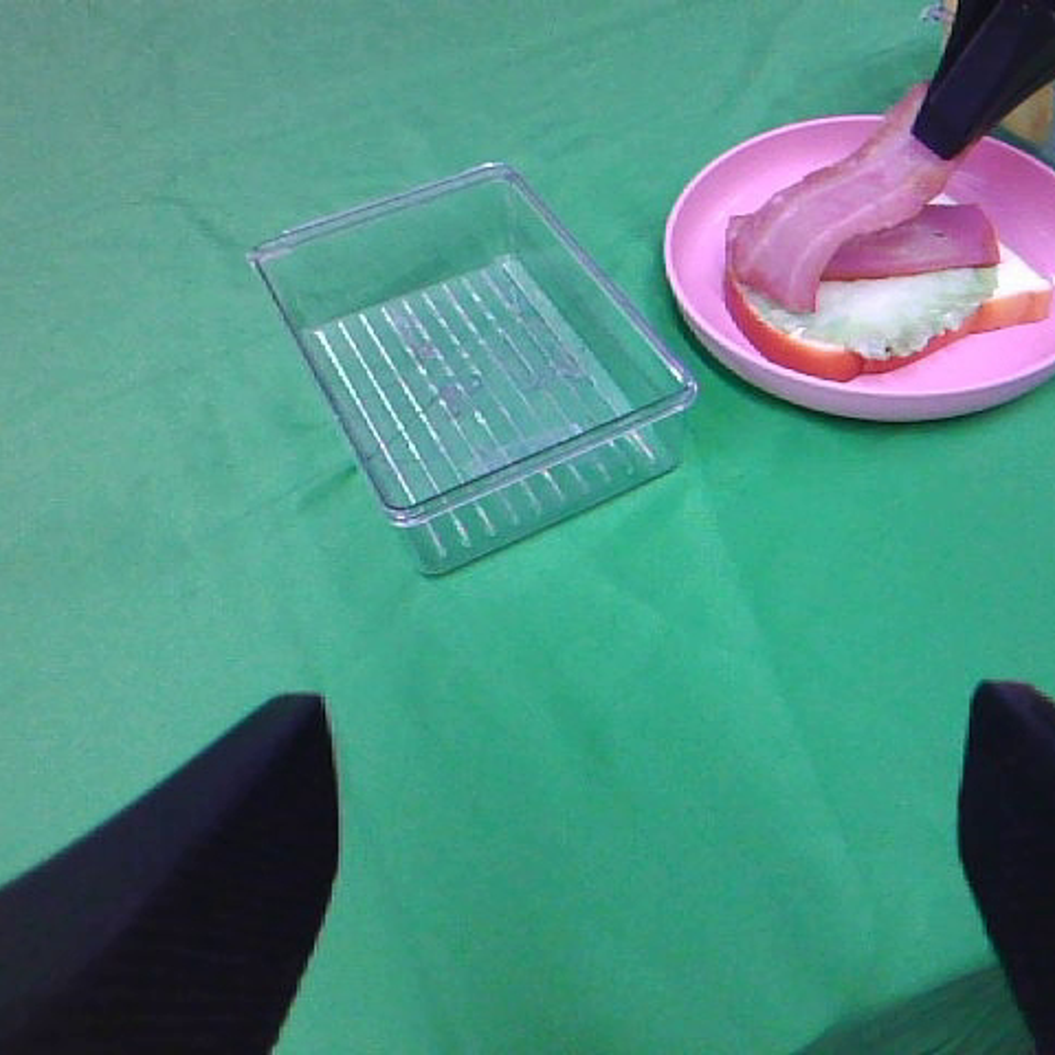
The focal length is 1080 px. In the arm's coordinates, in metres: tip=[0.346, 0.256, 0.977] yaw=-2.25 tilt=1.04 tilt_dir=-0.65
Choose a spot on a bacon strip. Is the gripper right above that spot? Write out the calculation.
Bacon strip: pixel (783, 247)
Spot straight below the gripper: below the picture
Error right in the picture ≈ 0.061 m
Error up in the picture ≈ 0.345 m
Picture right, in the arm's axes = (cos(yaw), sin(yaw)) = (cos(-2.25), sin(-2.25)) = (-0.628, -0.778)
Picture up, in the arm's axes = (-sin(yaw), cos(yaw)) = (0.778, -0.628)
Move = error right × picture right + error up × picture up = 0.061 × (-0.628, -0.778) + 0.345 × (0.778, -0.628) = (0.230, -0.264) m
Target = tip + move = (0.346, 0.256) + (0.230, -0.264) = (0.576, -0.008) m
Length of the move = √(0.230² + (-0.264)²) = 0.350 m
Lined up (within 0.02 m)? 0.350 ≥ 0.02, so no
